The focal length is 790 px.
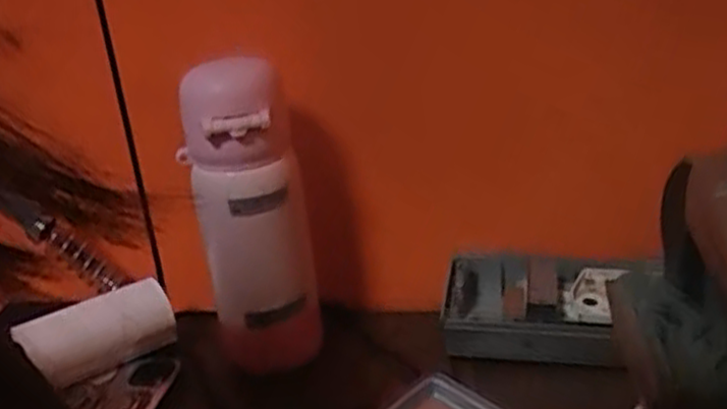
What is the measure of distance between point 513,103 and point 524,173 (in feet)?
0.323

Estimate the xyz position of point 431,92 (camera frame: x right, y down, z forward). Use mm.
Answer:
(31, -51, 358)

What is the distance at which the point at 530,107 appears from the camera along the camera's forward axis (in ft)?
0.944

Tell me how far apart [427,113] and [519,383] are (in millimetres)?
213

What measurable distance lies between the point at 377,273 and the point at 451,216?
153mm

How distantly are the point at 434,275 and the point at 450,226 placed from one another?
0.098m

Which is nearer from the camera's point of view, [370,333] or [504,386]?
[504,386]

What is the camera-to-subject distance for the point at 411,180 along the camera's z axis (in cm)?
48.7

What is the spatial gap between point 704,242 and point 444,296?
265 mm

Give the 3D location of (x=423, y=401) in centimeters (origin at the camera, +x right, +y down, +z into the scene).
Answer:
(3.7, 12.3, 48.9)

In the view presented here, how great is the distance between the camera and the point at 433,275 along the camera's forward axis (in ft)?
1.998

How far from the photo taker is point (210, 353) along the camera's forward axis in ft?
1.928

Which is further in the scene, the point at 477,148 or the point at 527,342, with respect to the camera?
the point at 527,342

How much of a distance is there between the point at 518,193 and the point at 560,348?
0.443 ft

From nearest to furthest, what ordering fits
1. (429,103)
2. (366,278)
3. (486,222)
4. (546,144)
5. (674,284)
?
1. (546,144)
2. (429,103)
3. (674,284)
4. (486,222)
5. (366,278)

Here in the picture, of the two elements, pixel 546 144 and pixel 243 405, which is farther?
pixel 243 405

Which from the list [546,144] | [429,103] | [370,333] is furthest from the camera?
[370,333]

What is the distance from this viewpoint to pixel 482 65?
0.905 feet

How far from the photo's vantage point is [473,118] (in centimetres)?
35.0

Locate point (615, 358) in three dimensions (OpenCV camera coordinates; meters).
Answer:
(0.156, 0.095, 0.484)

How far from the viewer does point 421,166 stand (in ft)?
1.498

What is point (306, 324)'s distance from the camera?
55.6 cm

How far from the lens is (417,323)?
571mm
